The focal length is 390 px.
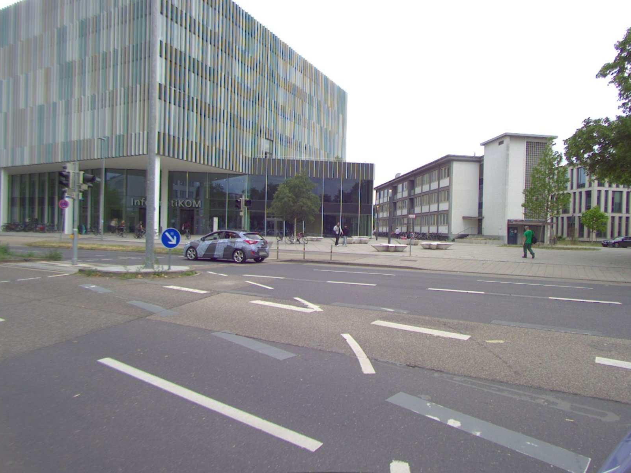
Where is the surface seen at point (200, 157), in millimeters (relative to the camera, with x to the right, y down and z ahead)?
(-12707, -8509, 43946)

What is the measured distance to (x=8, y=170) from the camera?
55094mm

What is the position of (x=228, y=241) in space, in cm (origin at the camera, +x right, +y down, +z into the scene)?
(-386, 21, 1773)

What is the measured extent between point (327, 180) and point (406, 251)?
2916cm

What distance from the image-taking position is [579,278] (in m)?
14.3

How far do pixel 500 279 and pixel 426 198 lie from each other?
51885 mm

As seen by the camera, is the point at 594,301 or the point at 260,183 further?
the point at 260,183

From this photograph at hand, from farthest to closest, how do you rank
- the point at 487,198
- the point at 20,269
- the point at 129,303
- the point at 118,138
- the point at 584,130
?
the point at 487,198, the point at 118,138, the point at 584,130, the point at 20,269, the point at 129,303

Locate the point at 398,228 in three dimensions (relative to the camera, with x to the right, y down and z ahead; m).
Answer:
(16.31, -1.48, 75.68)

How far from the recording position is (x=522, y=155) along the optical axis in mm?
46093

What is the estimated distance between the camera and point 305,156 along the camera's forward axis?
209ft

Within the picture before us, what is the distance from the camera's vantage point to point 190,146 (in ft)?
140

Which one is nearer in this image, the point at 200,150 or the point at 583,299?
the point at 583,299

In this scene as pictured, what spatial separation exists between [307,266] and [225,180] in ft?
123

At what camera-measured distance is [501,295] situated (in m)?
8.97

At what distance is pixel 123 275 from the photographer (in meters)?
10.9

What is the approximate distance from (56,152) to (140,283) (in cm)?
4589

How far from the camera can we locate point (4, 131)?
170ft

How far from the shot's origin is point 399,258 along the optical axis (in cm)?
2015

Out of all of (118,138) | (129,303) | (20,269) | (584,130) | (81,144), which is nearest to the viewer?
(129,303)

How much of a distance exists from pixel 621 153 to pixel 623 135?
2015 mm

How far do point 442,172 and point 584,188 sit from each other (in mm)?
25184

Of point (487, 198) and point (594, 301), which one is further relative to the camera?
point (487, 198)
